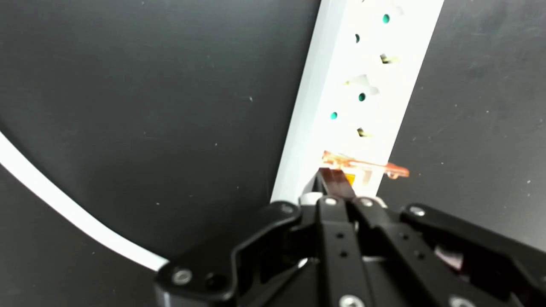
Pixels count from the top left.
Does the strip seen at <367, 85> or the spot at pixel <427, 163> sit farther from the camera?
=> The spot at pixel <427, 163>.
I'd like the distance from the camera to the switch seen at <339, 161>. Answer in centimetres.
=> 17.6 cm.
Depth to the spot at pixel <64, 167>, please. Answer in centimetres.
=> 17.1 cm.
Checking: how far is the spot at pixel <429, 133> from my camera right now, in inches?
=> 8.8 in.
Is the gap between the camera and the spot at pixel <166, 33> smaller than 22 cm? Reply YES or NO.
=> YES.
